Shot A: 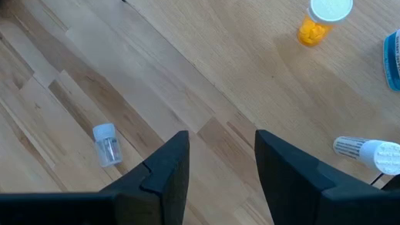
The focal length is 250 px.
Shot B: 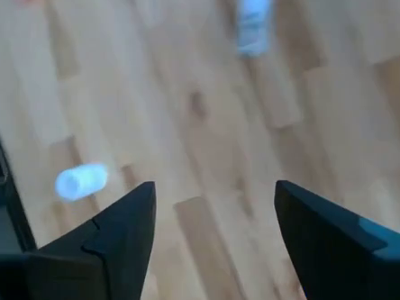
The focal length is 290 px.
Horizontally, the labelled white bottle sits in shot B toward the left.
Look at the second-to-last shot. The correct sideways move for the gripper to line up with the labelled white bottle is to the right.
